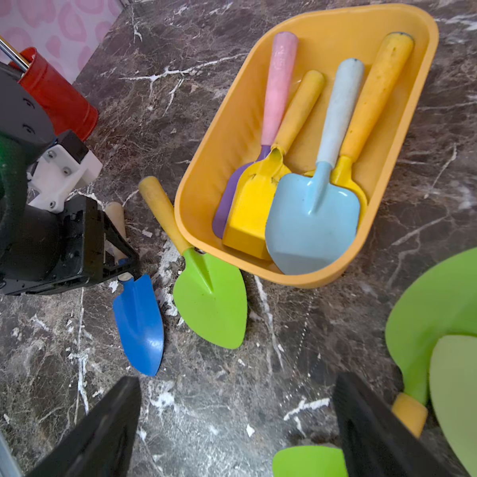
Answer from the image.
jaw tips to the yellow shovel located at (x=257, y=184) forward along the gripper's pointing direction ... 7.6 in
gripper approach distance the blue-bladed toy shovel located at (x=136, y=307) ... 6.6 in
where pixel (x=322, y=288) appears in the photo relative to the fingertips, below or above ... above
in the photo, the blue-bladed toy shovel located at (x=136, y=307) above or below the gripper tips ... above
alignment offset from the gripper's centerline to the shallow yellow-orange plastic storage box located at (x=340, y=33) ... right by 4.1 in, up by 5.5 in
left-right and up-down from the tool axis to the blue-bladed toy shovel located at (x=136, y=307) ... left by 4.2 in, down by 4.1 in
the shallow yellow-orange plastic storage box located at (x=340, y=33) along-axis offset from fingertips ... 10.1 in
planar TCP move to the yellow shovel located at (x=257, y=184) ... right by 0.9 in, up by 0.6 in
